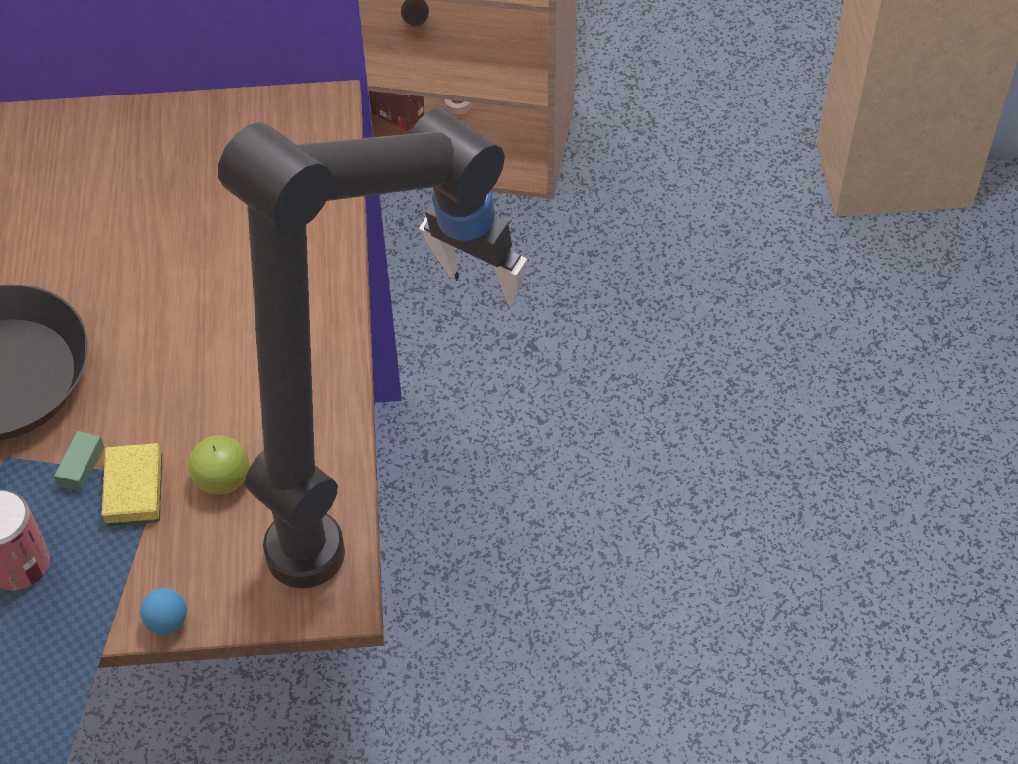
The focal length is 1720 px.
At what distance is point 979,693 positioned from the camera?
2809mm

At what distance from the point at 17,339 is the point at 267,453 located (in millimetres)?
557

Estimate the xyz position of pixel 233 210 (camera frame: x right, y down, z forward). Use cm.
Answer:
(-38.0, -23.6, 236.7)

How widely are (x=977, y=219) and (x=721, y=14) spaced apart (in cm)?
76.0

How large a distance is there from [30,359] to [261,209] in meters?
0.789

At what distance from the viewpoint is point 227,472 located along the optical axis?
6.720 feet

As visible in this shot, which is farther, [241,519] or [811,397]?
[811,397]

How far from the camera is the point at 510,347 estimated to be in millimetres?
3239

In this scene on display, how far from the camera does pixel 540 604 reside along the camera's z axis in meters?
2.916

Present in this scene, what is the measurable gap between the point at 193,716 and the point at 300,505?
41.35 inches

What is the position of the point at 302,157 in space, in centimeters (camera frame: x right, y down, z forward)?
(-18.5, -20.1, 154.0)

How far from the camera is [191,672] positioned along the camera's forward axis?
2849mm

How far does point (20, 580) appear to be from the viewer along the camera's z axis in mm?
2000

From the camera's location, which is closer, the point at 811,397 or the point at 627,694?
the point at 627,694

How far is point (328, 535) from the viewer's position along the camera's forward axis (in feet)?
6.620

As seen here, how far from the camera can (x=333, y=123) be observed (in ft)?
8.077

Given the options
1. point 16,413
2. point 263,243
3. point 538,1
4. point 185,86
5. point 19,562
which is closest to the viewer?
point 263,243
